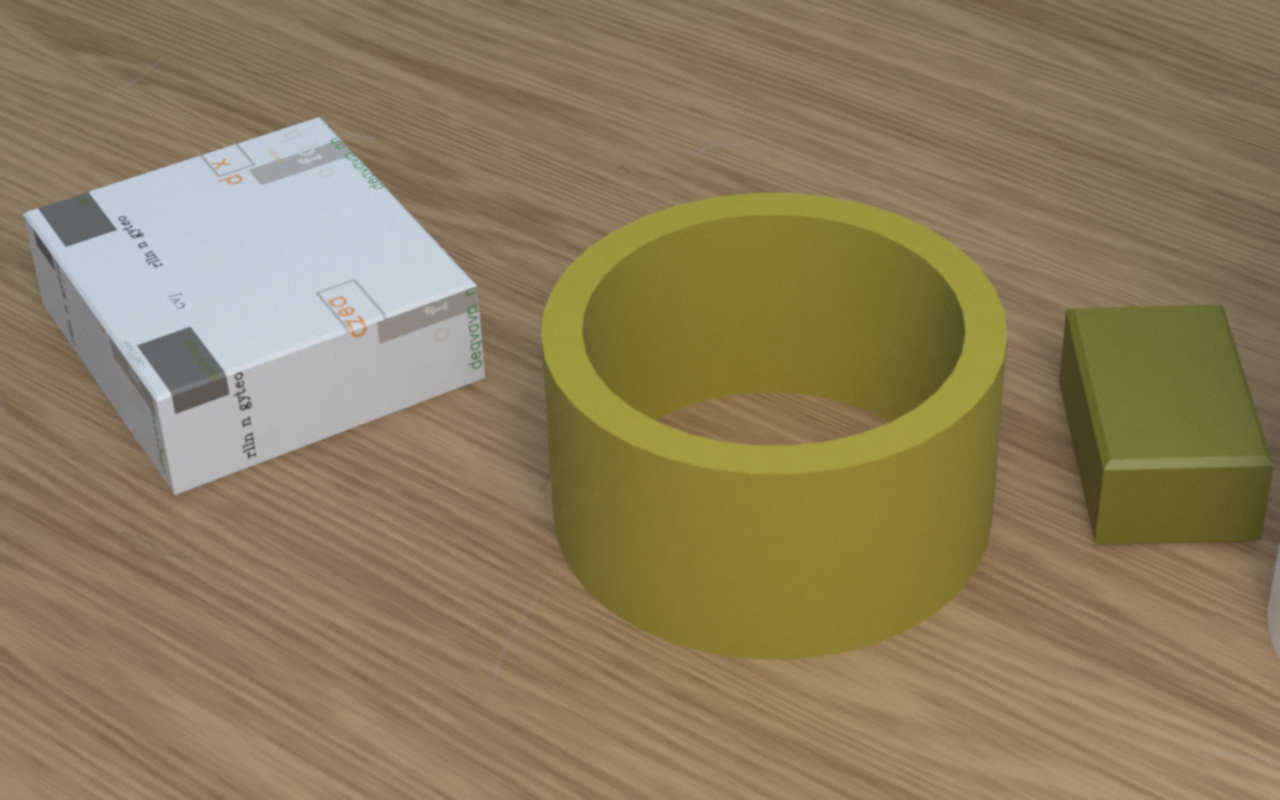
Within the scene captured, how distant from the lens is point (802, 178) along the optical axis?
2.033 ft

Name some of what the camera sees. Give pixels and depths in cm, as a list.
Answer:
- box [254,301]: 54.0 cm

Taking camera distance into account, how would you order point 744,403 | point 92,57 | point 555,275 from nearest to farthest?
point 744,403 → point 555,275 → point 92,57

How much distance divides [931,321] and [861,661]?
75 mm

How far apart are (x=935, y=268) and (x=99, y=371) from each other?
18.9 cm

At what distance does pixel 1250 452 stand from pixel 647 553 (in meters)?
0.123

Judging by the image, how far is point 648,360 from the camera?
53.5 centimetres

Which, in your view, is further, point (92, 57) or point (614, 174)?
point (92, 57)

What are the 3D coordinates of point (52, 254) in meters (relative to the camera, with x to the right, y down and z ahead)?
(-0.132, -0.033, 0.557)

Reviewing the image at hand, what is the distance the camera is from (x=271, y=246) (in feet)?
1.823

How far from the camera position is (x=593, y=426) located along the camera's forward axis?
0.472 metres

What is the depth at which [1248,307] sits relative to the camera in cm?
57.3

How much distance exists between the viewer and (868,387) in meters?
0.543

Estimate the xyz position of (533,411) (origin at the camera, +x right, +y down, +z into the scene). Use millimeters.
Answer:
(-24, 3, 551)

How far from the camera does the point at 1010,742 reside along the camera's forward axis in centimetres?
46.9

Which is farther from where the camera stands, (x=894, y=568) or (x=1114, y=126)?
(x=1114, y=126)

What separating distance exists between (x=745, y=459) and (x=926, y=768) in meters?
0.067

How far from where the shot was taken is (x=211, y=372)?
0.520m
